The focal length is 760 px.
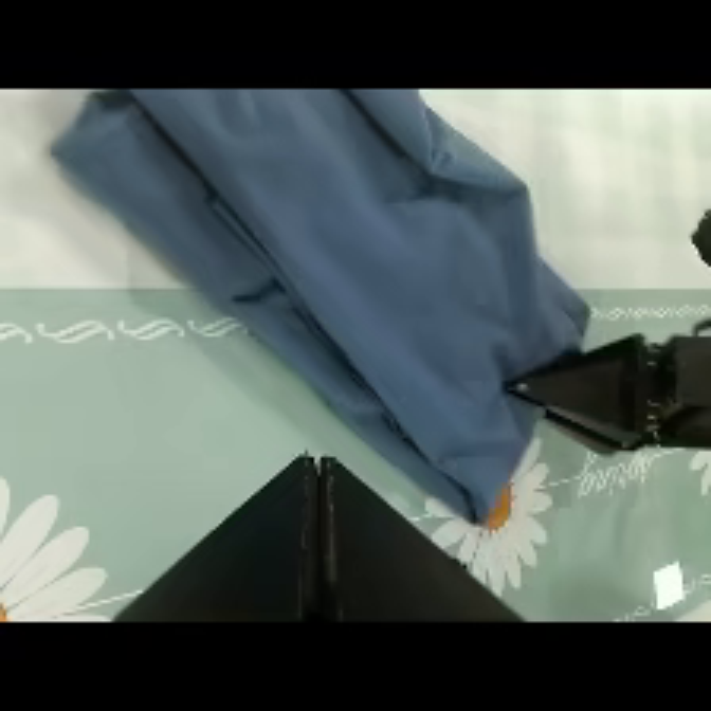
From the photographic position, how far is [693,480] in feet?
2.064

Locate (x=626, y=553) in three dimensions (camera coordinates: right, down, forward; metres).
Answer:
(0.217, 0.137, 0.561)

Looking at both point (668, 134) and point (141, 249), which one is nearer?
point (141, 249)

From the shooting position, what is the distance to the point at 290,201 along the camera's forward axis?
0.377 metres

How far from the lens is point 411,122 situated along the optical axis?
0.413 metres

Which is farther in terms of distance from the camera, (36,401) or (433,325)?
(433,325)

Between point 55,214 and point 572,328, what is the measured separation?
0.334 metres

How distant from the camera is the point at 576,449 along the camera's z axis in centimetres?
53.4

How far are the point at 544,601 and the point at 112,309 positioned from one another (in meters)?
0.337

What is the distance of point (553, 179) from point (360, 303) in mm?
224

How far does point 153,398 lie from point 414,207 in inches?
7.19

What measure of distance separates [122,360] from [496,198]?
9.71 inches

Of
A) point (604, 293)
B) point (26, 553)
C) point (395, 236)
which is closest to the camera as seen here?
point (26, 553)

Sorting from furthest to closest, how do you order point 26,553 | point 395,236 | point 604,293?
point 604,293, point 395,236, point 26,553

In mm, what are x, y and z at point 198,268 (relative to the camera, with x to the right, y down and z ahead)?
(-63, -47, 361)

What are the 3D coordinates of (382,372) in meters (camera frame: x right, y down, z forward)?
(0.027, 0.003, 0.404)

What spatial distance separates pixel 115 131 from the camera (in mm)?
340

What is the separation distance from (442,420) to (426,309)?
2.48 inches

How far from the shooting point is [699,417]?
39.2 centimetres

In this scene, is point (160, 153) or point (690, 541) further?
point (690, 541)

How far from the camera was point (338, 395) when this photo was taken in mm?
402

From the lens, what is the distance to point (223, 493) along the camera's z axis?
0.361m

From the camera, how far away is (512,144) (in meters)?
0.515
